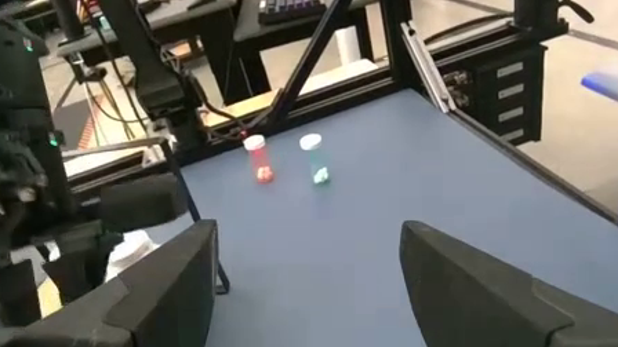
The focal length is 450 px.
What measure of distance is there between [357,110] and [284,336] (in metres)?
0.418

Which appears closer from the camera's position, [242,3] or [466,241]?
[466,241]

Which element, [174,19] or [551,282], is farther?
[174,19]

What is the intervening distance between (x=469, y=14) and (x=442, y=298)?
3292 mm

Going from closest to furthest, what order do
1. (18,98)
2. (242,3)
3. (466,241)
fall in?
(18,98)
(466,241)
(242,3)

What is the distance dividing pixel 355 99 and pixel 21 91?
21.34 inches

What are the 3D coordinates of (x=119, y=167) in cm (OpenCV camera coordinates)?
(-31.9, -1.0, 72.4)

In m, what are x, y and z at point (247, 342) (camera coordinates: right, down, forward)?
(-0.056, 0.152, 0.403)

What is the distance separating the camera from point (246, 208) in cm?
57.0

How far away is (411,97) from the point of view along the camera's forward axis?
715 mm

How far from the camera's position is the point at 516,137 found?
2.758 ft

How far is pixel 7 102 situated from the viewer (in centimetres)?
23.5

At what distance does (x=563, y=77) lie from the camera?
2.205m

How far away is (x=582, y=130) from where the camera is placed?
6.038ft

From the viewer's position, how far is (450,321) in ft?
0.282

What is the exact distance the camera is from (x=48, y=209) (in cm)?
25.1

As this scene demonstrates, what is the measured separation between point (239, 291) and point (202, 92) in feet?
1.171

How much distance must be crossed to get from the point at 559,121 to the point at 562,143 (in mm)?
170

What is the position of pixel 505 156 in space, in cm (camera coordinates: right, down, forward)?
(22.8, -2.1, 54.1)

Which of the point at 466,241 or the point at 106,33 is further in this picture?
the point at 106,33

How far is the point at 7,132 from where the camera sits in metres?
0.232

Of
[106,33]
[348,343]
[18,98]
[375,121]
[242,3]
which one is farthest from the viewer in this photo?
[242,3]

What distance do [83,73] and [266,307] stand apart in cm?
95.3
